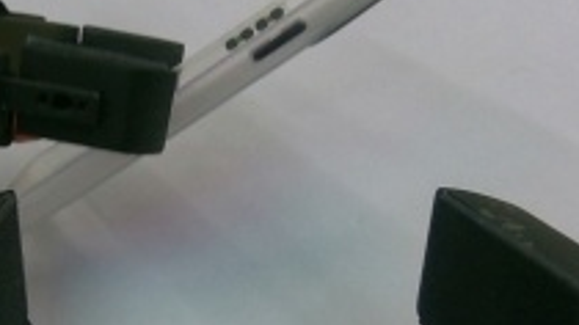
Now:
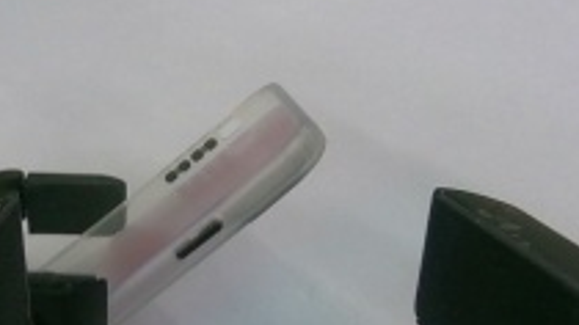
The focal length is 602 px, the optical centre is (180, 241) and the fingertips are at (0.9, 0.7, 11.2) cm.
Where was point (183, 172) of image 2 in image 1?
[244, 40]
